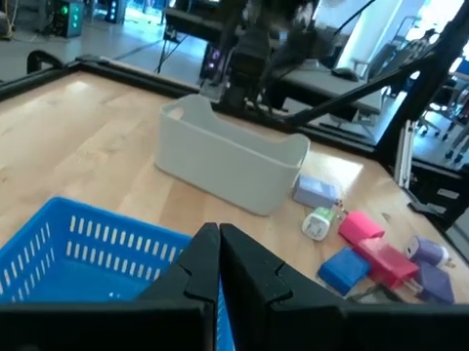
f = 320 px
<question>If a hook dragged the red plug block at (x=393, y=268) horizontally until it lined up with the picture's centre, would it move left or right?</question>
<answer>Left</answer>
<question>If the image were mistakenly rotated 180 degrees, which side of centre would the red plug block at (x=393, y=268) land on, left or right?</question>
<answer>Left</answer>
